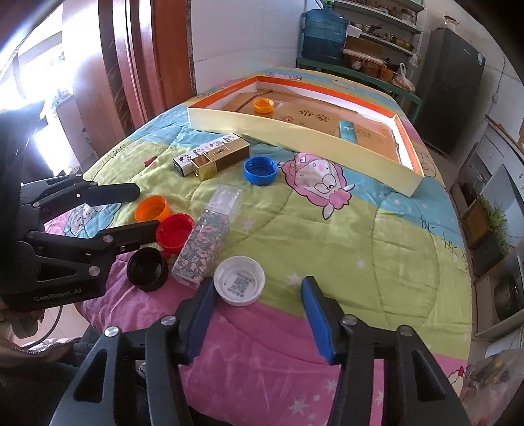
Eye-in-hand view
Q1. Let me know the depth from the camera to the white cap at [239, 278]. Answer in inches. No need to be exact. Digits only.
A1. 5

